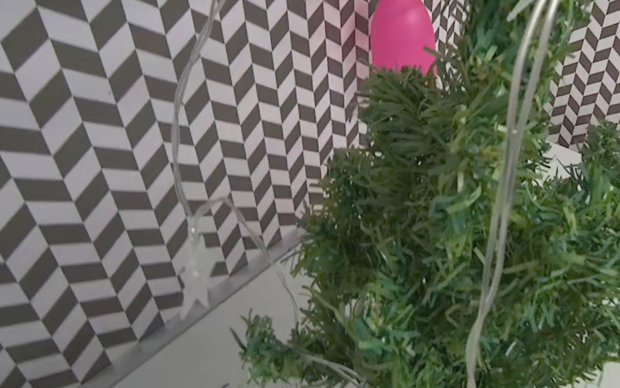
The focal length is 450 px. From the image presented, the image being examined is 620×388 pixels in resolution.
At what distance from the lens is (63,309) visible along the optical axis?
47.1cm

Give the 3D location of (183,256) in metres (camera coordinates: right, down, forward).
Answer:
(-0.121, 0.060, 0.535)

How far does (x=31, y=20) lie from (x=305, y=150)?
0.989 ft

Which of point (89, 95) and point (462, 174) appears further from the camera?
point (89, 95)

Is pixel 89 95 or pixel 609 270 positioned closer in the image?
pixel 609 270

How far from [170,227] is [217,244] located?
0.06 meters

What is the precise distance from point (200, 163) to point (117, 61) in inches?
4.90

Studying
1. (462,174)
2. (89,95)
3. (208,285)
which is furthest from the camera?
(208,285)

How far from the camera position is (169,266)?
529mm

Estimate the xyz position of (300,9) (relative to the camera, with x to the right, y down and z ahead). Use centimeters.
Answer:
(-0.7, -18.9, 50.2)

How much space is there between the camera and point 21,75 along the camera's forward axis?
1.226 ft

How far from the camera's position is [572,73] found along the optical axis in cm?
68.3

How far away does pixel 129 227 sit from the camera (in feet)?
1.58

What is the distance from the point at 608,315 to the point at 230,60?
1.328ft

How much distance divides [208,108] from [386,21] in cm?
21.3

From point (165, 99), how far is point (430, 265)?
1.145ft

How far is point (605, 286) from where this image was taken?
0.516 feet

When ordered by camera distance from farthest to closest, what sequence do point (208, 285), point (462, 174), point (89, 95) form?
point (208, 285)
point (89, 95)
point (462, 174)

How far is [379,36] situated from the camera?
1.708 ft

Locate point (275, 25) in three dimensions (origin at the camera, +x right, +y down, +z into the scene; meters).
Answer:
(-0.032, -0.166, 0.492)

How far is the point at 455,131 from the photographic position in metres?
0.14

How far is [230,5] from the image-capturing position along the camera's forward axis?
449mm
